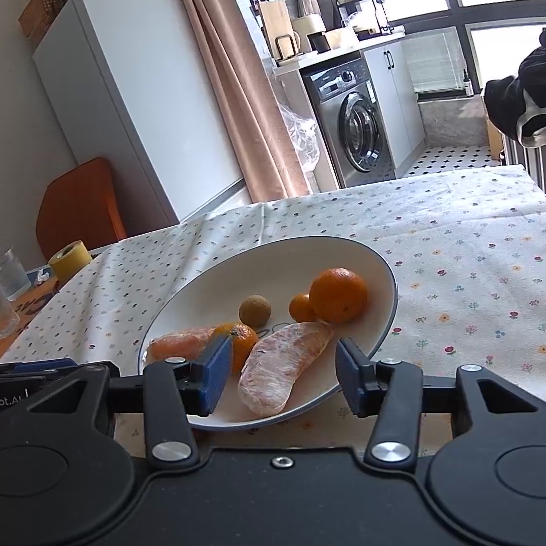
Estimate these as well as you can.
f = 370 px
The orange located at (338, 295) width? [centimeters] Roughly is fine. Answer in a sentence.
The true width of the orange located at (338, 295) is 4cm.
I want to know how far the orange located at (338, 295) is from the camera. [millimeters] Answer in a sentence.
In camera coordinates, the orange located at (338, 295) has a depth of 260mm.
